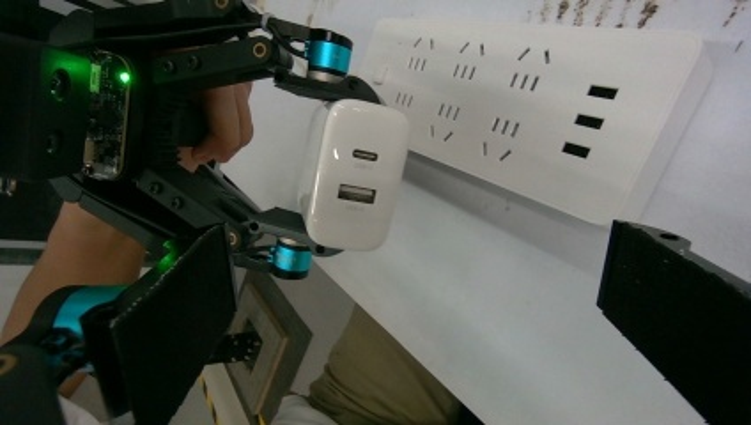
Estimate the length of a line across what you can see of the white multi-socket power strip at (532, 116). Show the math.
Actual size ≈ 9.1 cm
Edges: (528, 197), (538, 25)
Size in pixels = √((538 − 528)² + (197 − 25)²) = 172 px
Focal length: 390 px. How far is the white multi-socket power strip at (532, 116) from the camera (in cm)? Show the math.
Depth = focal length × actual size ÷ size in pixels = 390 × 9.1 ÷ 172 = 20.6 cm
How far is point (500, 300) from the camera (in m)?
0.23
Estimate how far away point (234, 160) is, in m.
0.53
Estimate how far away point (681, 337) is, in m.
0.07
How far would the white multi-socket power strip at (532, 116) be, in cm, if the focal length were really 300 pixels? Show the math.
Depth = focal length × actual size ÷ size in pixels = 300 × 9.1 ÷ 172 = 15.9 cm
